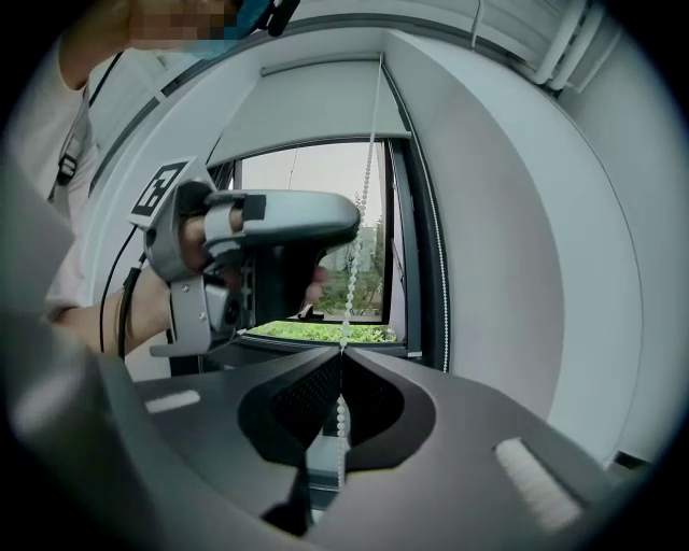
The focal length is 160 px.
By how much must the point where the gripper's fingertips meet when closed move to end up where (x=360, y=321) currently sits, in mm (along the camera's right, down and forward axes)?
(70, 163, 576)

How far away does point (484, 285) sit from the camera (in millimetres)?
198

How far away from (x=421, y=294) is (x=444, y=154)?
0.315m

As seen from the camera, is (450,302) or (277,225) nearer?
(277,225)

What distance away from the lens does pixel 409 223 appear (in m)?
0.372

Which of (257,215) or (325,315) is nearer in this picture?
(257,215)

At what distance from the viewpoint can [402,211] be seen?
379 millimetres

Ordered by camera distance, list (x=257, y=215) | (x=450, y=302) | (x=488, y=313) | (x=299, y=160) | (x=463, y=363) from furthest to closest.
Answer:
1. (x=299, y=160)
2. (x=450, y=302)
3. (x=463, y=363)
4. (x=488, y=313)
5. (x=257, y=215)

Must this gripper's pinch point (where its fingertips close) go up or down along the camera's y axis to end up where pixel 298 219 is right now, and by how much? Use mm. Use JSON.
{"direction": "up", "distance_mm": 85}

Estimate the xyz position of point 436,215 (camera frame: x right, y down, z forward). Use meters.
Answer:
(0.207, -0.126, 0.332)

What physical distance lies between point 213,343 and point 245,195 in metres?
0.097

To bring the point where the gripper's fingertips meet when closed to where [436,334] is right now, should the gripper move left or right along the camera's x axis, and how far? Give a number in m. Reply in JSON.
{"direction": "right", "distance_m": 0.188}

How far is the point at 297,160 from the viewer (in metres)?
0.579

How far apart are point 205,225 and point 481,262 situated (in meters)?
0.322

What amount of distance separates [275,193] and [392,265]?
570 mm

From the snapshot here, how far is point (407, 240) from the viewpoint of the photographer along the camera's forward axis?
366 mm

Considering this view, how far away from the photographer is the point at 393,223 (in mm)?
577

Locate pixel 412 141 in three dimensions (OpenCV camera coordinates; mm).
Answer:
(195, -375, 377)

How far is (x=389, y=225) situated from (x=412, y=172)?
0.221 m

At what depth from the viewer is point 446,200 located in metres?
0.300

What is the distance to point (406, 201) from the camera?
382 mm

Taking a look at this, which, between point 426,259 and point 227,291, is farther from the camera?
point 426,259

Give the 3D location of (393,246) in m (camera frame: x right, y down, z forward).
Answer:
(0.173, -0.087, 0.568)

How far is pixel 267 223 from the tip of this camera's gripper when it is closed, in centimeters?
9.2

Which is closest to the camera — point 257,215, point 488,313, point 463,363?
point 257,215

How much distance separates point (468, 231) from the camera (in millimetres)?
234

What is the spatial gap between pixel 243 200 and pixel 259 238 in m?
0.027
